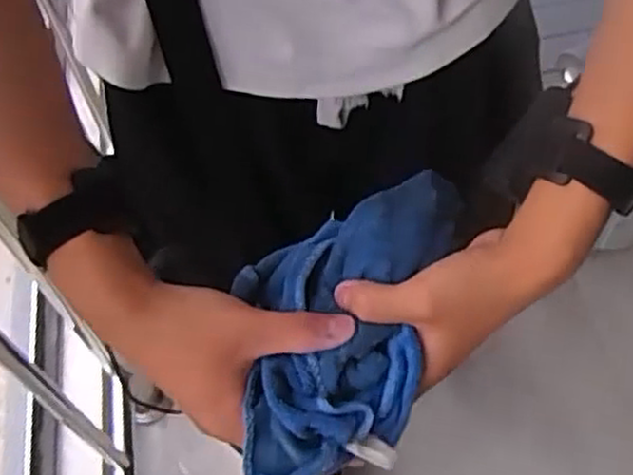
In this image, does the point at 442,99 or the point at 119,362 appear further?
the point at 119,362

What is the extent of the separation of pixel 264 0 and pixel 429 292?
0.711 ft

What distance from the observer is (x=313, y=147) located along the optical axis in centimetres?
59.5

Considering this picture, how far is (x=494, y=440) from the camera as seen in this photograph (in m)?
1.210

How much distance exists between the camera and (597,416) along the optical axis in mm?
1207

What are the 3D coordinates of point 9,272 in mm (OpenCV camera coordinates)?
(-507, 57, 1233)

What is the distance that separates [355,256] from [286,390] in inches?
3.25

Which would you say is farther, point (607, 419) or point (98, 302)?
point (607, 419)

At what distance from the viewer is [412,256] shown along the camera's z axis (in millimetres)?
410

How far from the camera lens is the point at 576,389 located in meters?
1.228

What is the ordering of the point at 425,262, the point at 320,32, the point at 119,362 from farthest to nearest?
the point at 119,362 > the point at 320,32 > the point at 425,262

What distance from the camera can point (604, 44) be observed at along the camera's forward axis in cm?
37.4

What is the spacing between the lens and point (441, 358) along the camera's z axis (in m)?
0.406

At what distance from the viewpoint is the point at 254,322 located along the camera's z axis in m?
0.383

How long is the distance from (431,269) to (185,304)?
0.130 meters

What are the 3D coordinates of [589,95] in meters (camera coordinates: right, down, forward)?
(0.143, -0.074, 0.377)

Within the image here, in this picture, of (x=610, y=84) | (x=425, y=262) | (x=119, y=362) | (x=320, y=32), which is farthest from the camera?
(x=119, y=362)

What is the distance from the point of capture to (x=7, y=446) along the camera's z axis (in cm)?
105.3

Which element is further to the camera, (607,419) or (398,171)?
(607,419)

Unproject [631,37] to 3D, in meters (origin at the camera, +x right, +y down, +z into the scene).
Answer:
(0.159, -0.101, 0.362)

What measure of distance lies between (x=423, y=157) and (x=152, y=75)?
0.750ft

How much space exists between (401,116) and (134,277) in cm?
30.0

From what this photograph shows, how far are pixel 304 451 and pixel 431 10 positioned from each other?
28.5 cm
